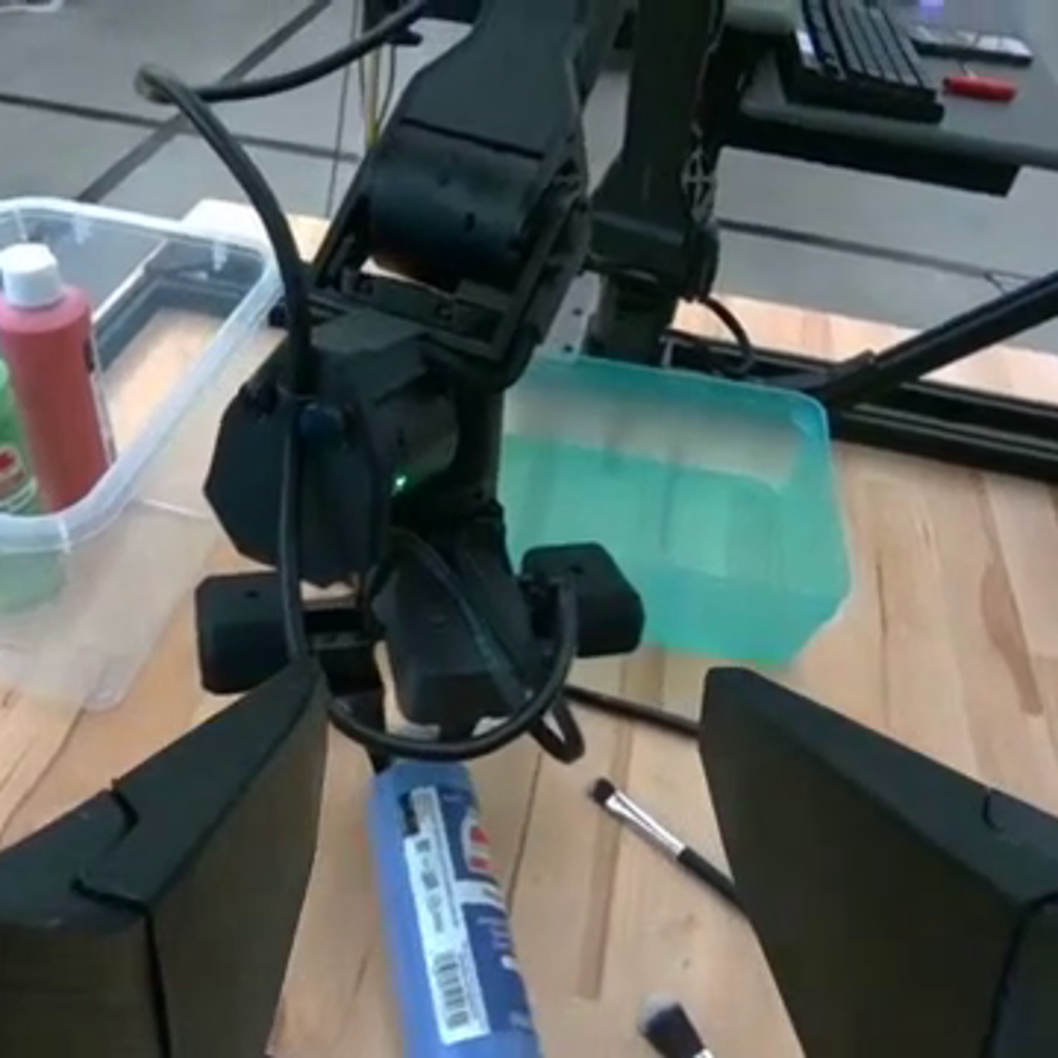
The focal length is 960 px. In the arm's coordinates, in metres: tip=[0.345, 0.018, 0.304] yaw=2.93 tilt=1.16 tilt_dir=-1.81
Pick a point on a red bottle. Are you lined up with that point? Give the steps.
Red bottle: at (60, 383)
Where the gripper would land if lowered straight down: below the image
Error right in the image: about -0.188 m
Error up in the image: about 0.337 m
Image right, in the arm's axes = (cos(yaw), sin(yaw)) = (cos(2.93), sin(2.93)) = (-0.978, 0.210)
Image up, in the arm's axes = (-sin(yaw), cos(yaw)) = (-0.210, -0.978)
Move = error right * image right + error up * image up = -0.188 * (-0.978, 0.210) + 0.337 * (-0.210, -0.978) = (0.113, -0.369) m
Target = tip + move = (0.345, 0.018) + (0.113, -0.369) = (0.458, -0.351) m
Length of the move = sqrt(0.113^2 + (-0.369)^2) = 0.386 m
Lined up (within 0.02 m)? 0.386 >= 0.02, so no
